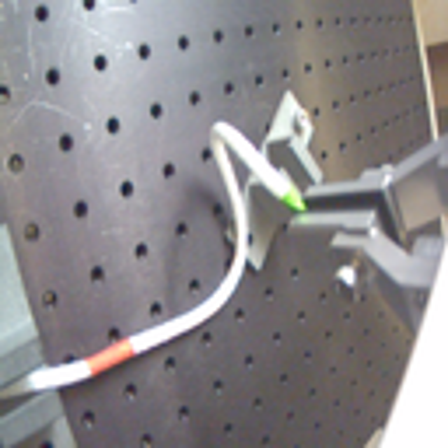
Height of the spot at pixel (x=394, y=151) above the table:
0 millimeters
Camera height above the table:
171 millimeters
